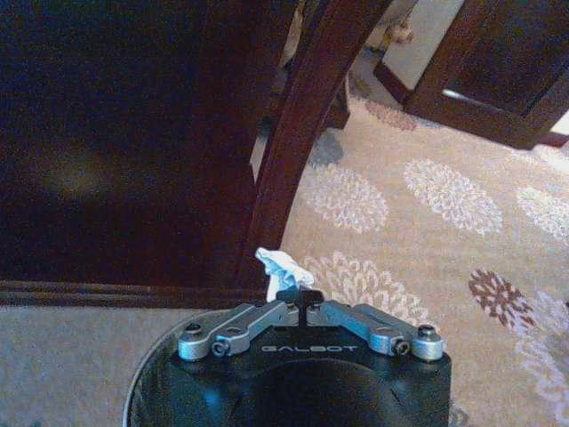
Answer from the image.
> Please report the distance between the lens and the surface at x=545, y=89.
approx. 1.8 m
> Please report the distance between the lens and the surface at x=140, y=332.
approx. 0.7 m
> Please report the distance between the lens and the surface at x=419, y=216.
approx. 1.2 m
